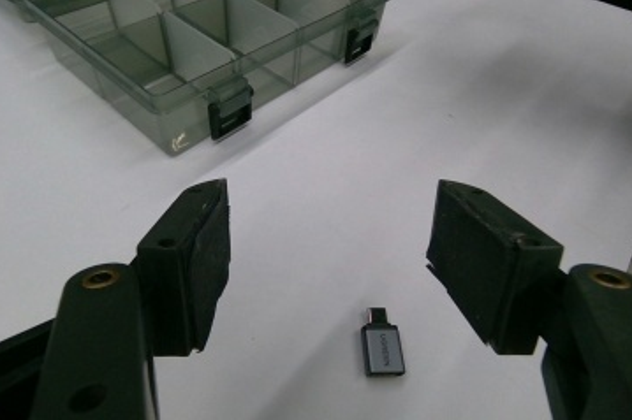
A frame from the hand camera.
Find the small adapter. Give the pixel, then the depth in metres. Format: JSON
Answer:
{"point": [382, 348], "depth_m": 0.148}
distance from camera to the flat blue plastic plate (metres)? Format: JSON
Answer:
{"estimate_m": null}
